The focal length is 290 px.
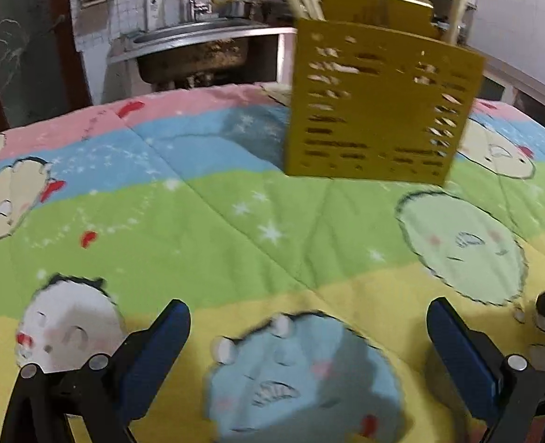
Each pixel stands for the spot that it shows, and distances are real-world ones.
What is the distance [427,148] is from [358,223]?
95mm

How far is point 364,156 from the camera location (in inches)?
8.82

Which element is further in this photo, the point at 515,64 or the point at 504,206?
the point at 515,64

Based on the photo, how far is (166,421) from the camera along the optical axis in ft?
0.359

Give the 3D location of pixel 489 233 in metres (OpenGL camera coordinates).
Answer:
(0.176, -0.010, -0.188)

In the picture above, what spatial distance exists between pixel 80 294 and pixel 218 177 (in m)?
0.140

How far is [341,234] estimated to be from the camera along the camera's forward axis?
190 mm

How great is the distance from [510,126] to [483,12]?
1760 mm

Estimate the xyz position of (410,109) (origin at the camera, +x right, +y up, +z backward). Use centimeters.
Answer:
(10.3, 8.6, -19.1)

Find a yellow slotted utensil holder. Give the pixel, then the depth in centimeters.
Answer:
[379,106], 19.3 centimeters

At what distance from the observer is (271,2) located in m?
1.044

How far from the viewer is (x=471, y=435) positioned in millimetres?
91

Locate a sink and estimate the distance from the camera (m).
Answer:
(198, 45), 0.855 m

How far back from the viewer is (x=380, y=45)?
6.32 inches

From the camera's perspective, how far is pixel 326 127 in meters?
0.209

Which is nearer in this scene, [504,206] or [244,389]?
[244,389]

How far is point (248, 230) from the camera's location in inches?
7.66

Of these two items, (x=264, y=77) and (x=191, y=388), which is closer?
(x=191, y=388)

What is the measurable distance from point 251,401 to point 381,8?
30.5 centimetres
